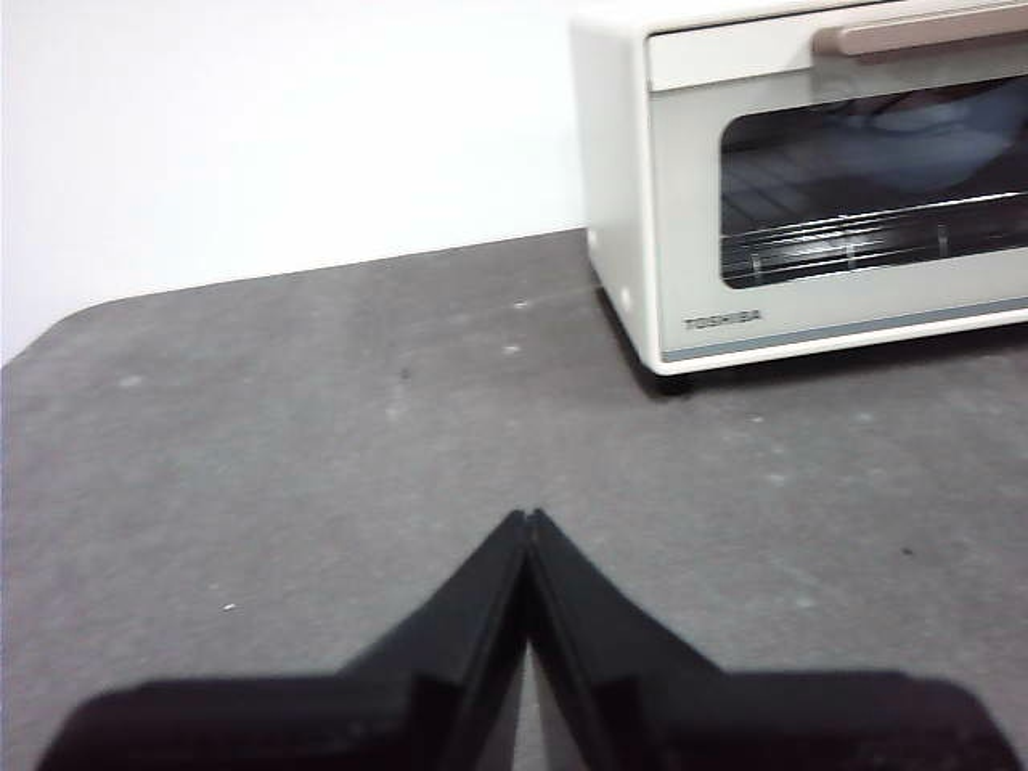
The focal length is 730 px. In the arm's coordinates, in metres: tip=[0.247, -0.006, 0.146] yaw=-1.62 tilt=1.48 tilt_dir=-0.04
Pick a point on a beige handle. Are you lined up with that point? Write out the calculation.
Beige handle: pixel (884, 36)
Where the gripper would land if lowered vertically: below the picture
Error right in the picture ≈ 0.157 m
Error up in the picture ≈ 0.242 m
Picture right, in the arm's axes = (cos(yaw), sin(yaw)) = (cos(-1.62), sin(-1.62)) = (-0.049, -0.999)
Picture up, in the arm's axes = (-sin(yaw), cos(yaw)) = (0.999, -0.049)
Move = error right * picture right + error up * picture up = 0.157 * (-0.049, -0.999) + 0.242 * (0.999, -0.049) = (0.234, -0.169) m
New position = tip + move = (0.247, -0.006) + (0.234, -0.169) = (0.481, -0.175) m
Distance to move = sqrt(0.234^2 + (-0.169)^2) = 0.289 m
Lined up (within 0.02 m)? 0.289 >= 0.02, so no
